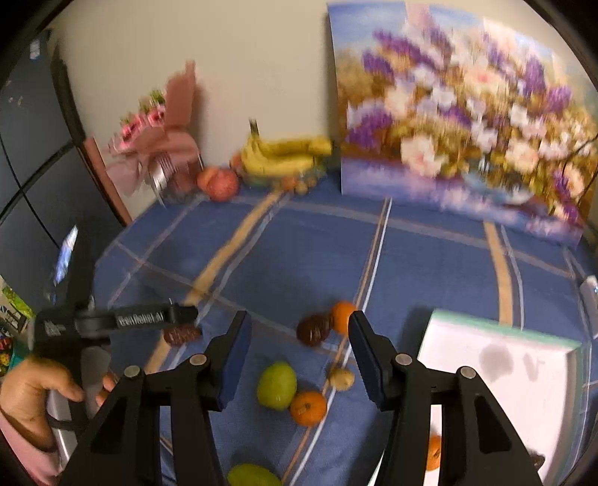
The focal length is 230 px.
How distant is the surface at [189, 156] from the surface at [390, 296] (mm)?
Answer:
Best guess: 434 mm.
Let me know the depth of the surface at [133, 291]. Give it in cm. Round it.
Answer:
The surface at [133, 291] sits about 35 cm away.
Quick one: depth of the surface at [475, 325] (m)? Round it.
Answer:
Maybe 0.19 m.
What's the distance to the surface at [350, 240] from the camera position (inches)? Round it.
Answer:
13 in or so.
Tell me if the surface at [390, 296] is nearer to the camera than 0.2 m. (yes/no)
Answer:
No
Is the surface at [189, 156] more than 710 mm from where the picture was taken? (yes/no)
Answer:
No
